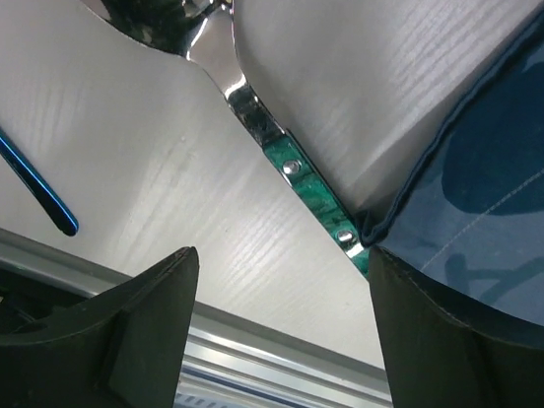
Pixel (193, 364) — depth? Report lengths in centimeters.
29.3 centimeters
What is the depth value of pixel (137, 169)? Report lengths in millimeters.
168 millimeters
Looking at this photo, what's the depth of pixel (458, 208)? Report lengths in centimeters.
16.4 centimeters
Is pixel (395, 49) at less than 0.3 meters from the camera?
yes
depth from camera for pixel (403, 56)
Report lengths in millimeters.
125 millimeters
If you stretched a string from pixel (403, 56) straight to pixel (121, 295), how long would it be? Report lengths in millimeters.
111 millimeters
